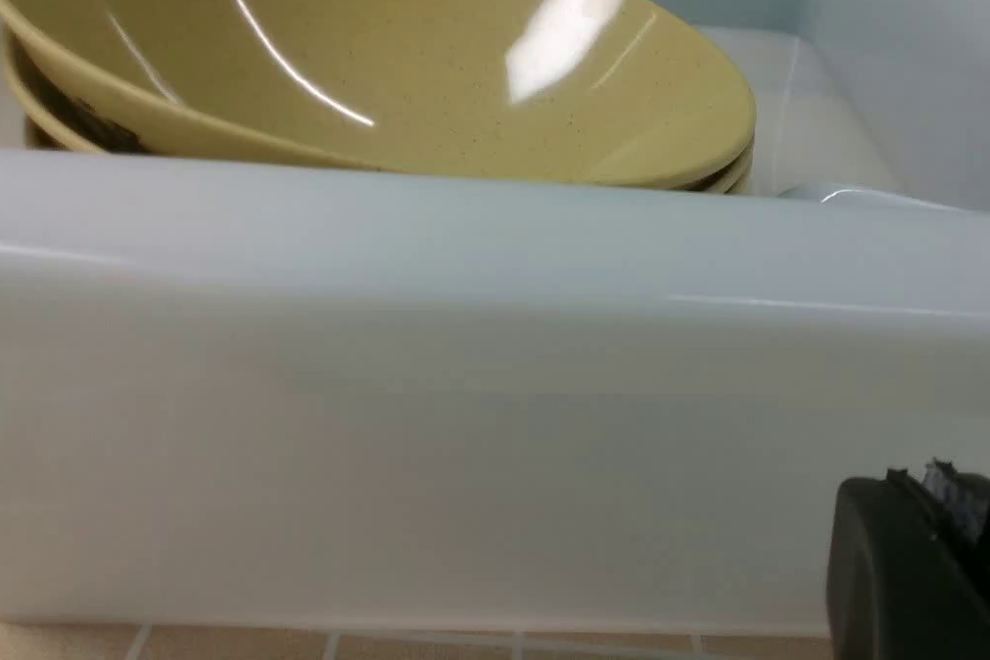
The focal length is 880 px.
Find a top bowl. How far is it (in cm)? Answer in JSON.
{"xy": [490, 66], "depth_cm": 35.7}
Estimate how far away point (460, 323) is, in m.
0.126
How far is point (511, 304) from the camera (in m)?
0.125
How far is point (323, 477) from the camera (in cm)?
16.5
